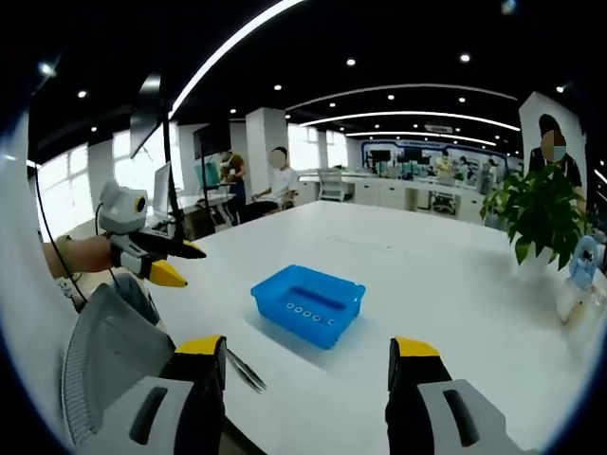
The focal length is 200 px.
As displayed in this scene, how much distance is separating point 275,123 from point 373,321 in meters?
4.274

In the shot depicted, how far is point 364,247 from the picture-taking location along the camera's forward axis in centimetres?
59.6

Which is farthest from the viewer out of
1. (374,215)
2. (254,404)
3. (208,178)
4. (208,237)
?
(208,178)

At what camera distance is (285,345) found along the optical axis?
0.277m

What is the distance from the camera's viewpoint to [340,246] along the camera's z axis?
2.011ft

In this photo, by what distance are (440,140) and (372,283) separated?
6.138m

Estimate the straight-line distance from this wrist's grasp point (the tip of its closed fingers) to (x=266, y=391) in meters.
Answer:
0.159

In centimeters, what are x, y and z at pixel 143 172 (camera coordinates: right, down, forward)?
(-327.4, -140.6, 287.1)

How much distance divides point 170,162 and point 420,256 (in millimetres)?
996

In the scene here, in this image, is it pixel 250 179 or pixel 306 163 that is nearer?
pixel 250 179

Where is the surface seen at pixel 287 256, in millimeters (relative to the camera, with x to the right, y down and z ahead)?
(-53, 42, 572)

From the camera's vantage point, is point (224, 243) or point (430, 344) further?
point (224, 243)

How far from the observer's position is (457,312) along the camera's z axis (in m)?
0.288

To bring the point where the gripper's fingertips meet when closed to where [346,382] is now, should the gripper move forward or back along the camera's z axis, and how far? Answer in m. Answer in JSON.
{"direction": "forward", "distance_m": 0.084}

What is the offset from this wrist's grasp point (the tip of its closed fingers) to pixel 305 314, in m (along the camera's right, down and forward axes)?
(-0.005, 0.067, 0.216)

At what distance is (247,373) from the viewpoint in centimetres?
22.5

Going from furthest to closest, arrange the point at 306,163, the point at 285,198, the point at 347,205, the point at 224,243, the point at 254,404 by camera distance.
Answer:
the point at 306,163
the point at 285,198
the point at 347,205
the point at 224,243
the point at 254,404

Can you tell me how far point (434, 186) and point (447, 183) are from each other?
4.549 ft

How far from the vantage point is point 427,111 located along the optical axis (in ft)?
10.769

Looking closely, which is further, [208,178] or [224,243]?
[208,178]

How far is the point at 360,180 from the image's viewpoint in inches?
106.17

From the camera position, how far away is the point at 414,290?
1.229 feet

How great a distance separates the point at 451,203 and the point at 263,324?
4640mm

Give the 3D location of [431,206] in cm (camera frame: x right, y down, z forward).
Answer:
(277.9, -79.6, 381.5)

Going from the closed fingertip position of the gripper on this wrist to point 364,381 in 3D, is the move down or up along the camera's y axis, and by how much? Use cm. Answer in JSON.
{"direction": "down", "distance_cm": 11.9}

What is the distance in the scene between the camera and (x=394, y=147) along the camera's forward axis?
5106 millimetres

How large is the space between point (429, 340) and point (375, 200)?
257.3 cm
